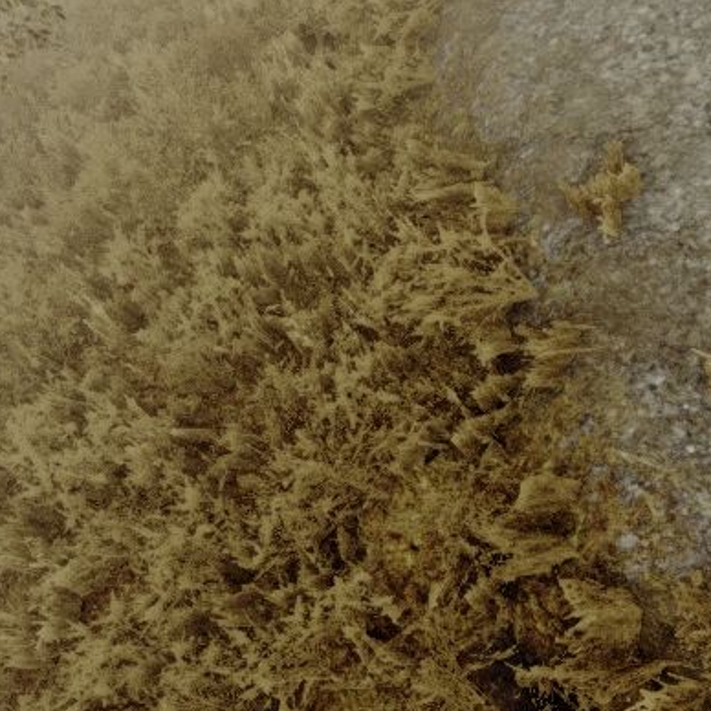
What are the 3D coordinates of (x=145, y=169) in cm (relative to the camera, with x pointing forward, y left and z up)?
(411, 150, 131)

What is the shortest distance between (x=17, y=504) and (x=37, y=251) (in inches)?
86.7

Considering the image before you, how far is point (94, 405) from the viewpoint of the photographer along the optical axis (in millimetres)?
3709

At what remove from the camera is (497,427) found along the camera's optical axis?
3052 millimetres

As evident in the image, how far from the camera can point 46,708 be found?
9.46 ft

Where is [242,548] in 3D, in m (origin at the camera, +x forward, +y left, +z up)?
(3.01, 0.60, -1.02)

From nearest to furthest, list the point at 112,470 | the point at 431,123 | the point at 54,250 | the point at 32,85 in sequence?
the point at 112,470 → the point at 431,123 → the point at 54,250 → the point at 32,85

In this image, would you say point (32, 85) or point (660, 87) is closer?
point (660, 87)

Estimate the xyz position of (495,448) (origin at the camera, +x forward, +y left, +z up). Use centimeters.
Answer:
(291, -68, -46)

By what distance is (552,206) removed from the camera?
3025 millimetres

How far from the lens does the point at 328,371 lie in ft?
11.0

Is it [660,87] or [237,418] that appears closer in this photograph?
[660,87]

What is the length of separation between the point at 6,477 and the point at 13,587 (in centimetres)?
79

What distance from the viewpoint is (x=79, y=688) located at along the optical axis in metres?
2.62

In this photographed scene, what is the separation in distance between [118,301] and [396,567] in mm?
2707

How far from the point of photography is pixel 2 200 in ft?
17.0

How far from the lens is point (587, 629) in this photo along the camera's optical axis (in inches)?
88.5

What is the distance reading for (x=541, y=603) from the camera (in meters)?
2.66

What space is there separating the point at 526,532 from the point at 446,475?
520 millimetres

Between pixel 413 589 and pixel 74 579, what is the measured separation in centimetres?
199

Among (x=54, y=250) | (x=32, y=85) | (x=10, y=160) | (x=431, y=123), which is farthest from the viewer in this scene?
(x=32, y=85)

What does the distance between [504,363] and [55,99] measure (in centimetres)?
499

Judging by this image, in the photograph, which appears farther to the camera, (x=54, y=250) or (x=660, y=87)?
(x=54, y=250)
